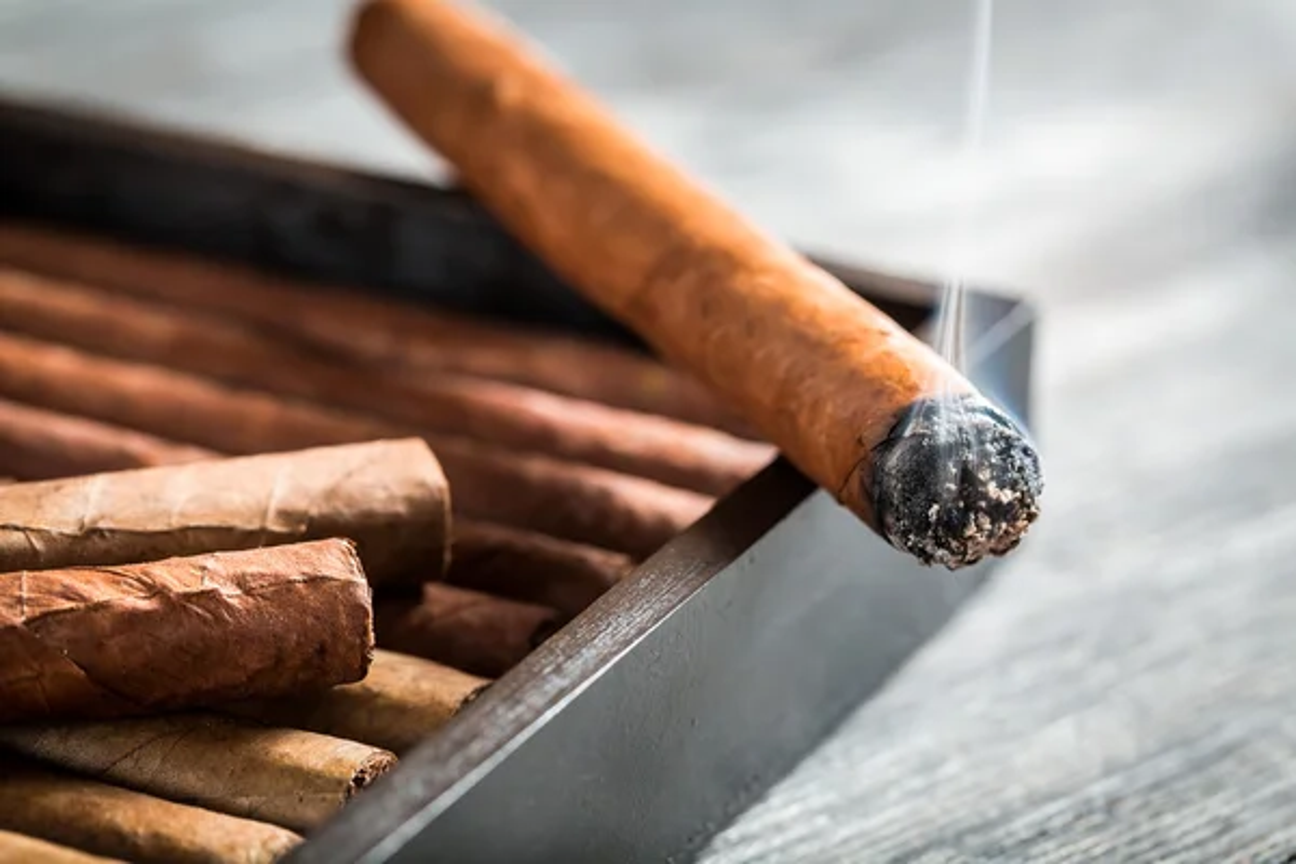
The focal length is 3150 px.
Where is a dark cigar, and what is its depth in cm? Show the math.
Location: (463, 629)
Opposite edges: (374, 621), (551, 633)
Apparent size = √((551 − 374)² + (633 − 621)²) = 177 px
True size ≈ 2.4 cm
Depth = focal length × true size / apparent size = 3150 × 2.4 / 177 = 42.7 cm
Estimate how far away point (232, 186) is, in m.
0.53
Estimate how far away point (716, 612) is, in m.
0.40
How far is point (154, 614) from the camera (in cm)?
37.0
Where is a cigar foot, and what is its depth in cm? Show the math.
Location: (955, 482)
Opposite edges: (914, 556), (996, 409)
Apparent size = √((996 − 914)² + (556 − 409)²) = 168 px
True size ≈ 2.1 cm
Depth = focal length × true size / apparent size = 3150 × 2.1 / 168 = 39.4 cm
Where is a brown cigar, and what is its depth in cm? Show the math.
Location: (376, 703)
Opposite edges: (223, 711), (489, 683)
Apparent size = √((489 − 223)² + (711 − 683)²) = 267 px
True size ≈ 3.3 cm
Depth = focal length × true size / apparent size = 3150 × 3.3 / 267 = 38.9 cm
